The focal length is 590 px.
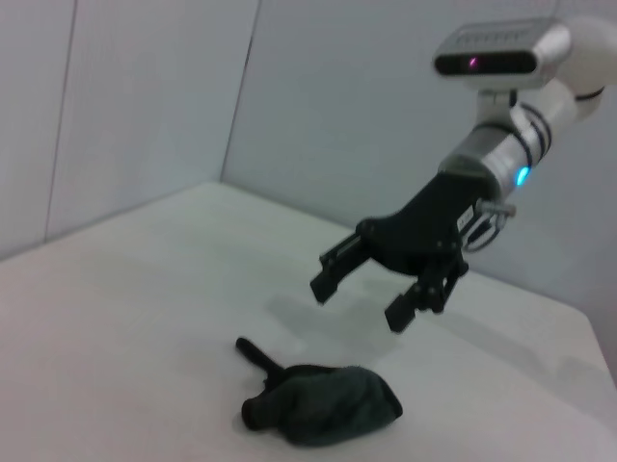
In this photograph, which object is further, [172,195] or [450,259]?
[172,195]

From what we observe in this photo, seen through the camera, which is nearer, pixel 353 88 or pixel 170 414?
pixel 170 414

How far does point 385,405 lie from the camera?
0.454m

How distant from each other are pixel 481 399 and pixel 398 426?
11.3 cm

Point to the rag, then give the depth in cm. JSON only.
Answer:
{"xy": [326, 405], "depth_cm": 42.2}

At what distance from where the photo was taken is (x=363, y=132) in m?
0.857

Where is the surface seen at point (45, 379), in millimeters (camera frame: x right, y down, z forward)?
(-178, 102, 412)

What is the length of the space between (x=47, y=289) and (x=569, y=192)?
649mm

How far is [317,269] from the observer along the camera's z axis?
71.3cm

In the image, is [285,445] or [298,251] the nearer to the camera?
[285,445]

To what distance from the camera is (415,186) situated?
2.817ft

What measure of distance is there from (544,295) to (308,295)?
15.44 inches

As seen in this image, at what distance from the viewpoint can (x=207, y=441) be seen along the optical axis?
0.398 metres

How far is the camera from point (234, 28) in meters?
0.800

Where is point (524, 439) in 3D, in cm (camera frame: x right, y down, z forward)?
(18.7, 17.3, 49.9)

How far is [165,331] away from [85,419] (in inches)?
4.97

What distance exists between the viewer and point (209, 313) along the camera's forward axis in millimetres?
552

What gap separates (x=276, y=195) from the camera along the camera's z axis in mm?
926
